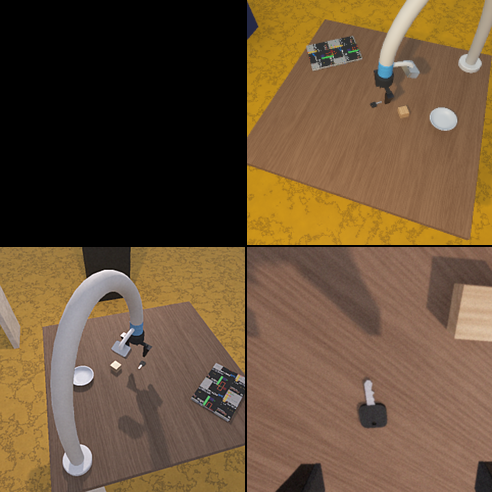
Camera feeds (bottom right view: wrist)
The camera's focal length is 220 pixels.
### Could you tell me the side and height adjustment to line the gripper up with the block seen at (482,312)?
5.0cm right / 6.8cm up

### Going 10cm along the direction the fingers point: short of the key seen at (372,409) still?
no

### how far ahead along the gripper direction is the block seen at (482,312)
~5.7cm

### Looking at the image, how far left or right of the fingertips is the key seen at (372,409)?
2.2cm left

